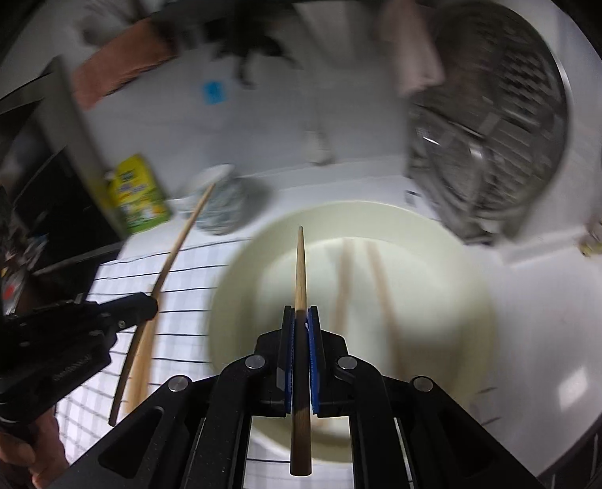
(1) Is the point at x=316, y=103 nearer to the camera than the point at x=226, y=345, or the other way round?
Solution: point at x=226, y=345
(2) Depth reading at the point at x=437, y=113 (m)? Round it. Just the number.
Solution: 0.30
(3) What's the depth to the point at x=284, y=264 (m)? Round it. Just the number.
Solution: 0.32
(4) What's the depth of the point at x=479, y=360 in this frame (m)? Round it. Just the number.
Solution: 0.16
